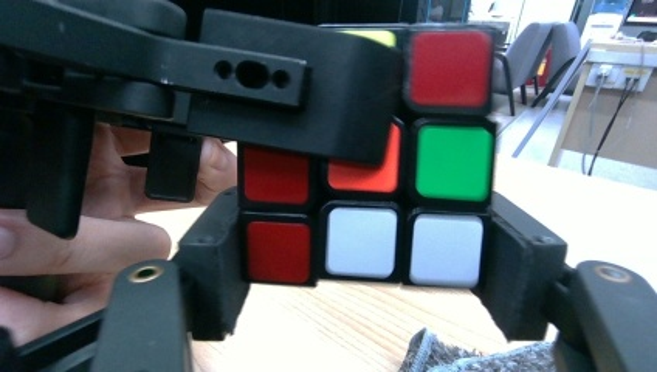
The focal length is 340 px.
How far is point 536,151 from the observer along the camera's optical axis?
6.687ft

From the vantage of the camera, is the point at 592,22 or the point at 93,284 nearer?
the point at 93,284

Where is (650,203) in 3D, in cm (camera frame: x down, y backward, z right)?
(2.1, -38.0, 36.6)

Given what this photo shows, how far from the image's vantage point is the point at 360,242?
8.1 centimetres

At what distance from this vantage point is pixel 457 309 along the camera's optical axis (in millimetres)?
243

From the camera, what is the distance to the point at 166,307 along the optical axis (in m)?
0.064

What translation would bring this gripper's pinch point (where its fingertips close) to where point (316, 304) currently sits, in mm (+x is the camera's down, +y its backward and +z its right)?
(80, -132, -17)

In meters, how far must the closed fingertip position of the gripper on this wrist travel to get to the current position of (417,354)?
0.104

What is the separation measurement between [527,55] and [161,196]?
346.5 cm

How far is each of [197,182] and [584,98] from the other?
1596 mm

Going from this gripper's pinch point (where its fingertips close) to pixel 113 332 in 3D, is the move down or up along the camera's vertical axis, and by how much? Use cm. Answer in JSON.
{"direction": "down", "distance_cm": 1.9}

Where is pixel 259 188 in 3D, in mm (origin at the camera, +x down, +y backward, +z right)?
(1, -84, -17)

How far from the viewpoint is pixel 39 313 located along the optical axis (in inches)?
3.17

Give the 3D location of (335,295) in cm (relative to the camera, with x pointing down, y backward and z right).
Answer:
(8.2, -25.3, 0.6)

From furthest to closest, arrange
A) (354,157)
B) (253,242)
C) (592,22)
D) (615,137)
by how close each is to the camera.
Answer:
(592,22)
(615,137)
(253,242)
(354,157)

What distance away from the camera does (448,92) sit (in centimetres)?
7.2

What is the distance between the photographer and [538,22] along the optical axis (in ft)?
9.447

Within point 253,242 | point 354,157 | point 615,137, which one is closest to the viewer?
point 354,157

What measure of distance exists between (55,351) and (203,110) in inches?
2.48

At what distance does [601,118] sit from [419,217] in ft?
5.228

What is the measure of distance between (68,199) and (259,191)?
0.038 meters

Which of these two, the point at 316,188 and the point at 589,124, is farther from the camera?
the point at 589,124

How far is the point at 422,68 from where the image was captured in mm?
72

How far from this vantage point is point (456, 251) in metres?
0.083

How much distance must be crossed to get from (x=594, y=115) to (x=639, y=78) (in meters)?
0.167

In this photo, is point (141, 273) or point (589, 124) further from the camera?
point (589, 124)

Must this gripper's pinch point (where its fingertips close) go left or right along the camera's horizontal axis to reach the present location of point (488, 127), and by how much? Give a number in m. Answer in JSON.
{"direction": "right", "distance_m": 0.027}
